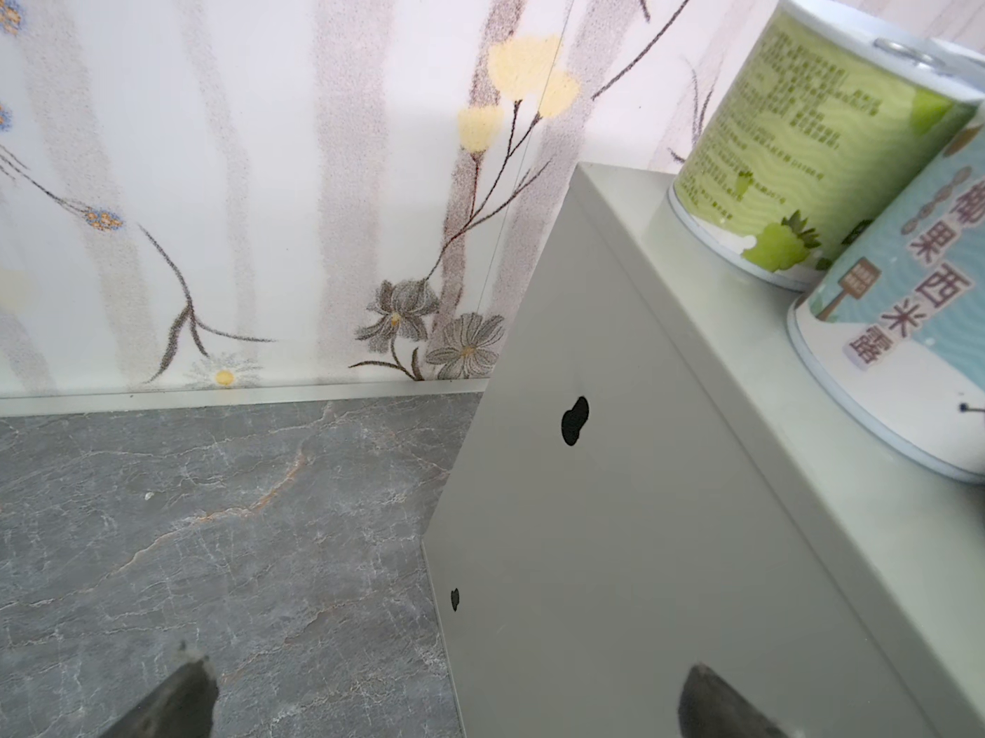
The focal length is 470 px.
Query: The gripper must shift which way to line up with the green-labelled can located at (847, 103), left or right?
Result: Right!
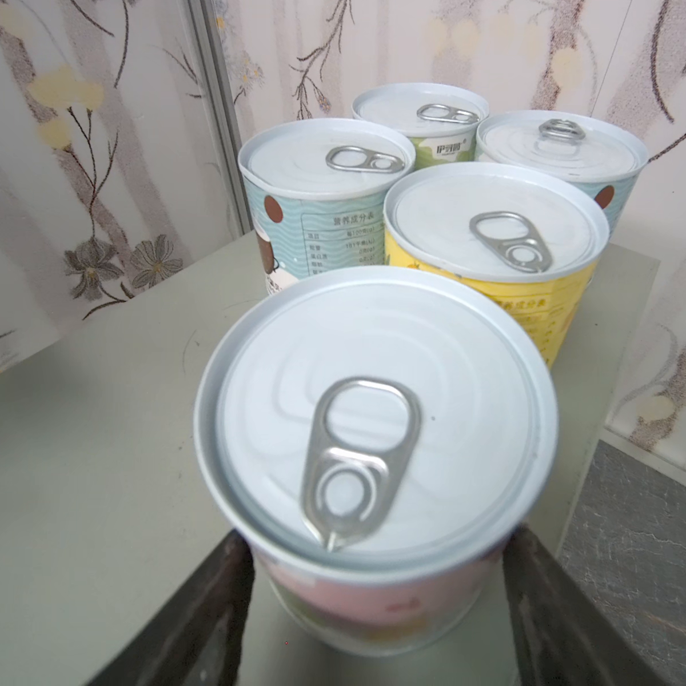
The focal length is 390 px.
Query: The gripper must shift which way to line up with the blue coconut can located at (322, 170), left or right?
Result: Left!
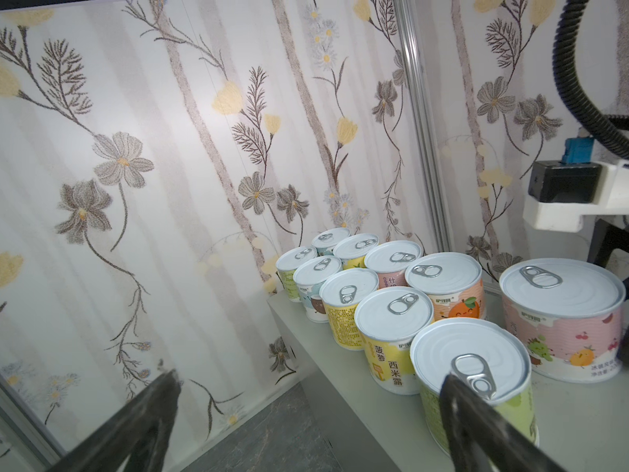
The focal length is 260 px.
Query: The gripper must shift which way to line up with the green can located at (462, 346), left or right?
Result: Right!
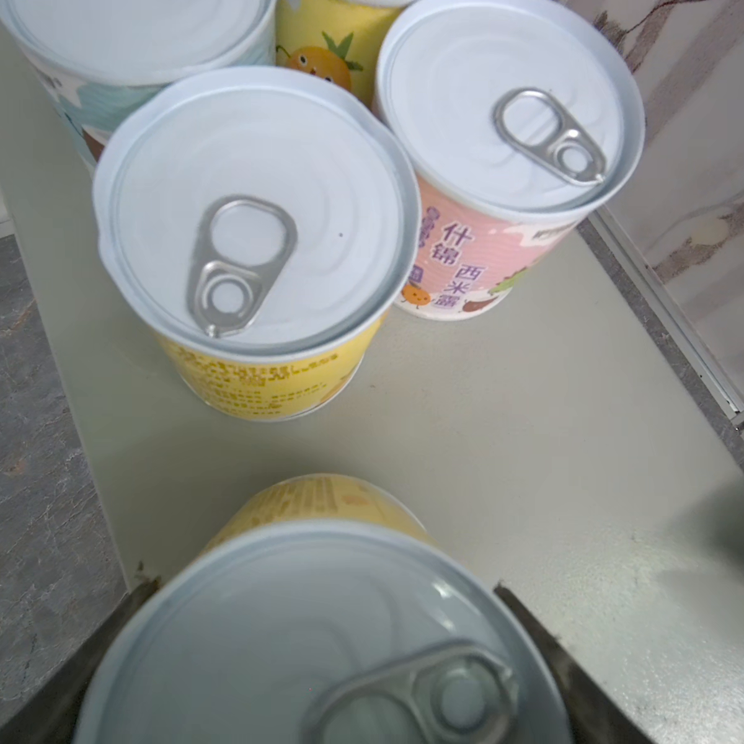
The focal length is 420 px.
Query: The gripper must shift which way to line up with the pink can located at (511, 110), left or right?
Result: Right!
